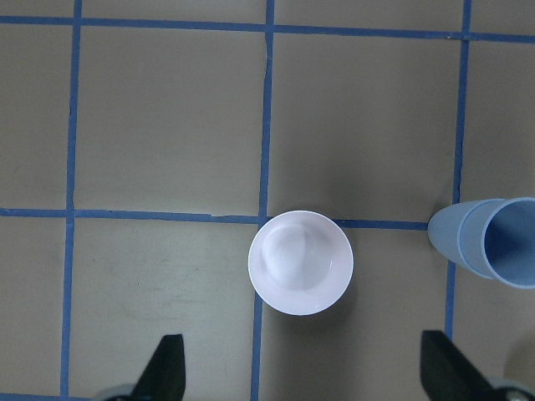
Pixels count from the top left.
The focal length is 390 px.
sideways move to the cup seen at 480,250:
17 cm right
the cup seen at 480,250 offset from the gripper tips along pointing direction:
19 cm
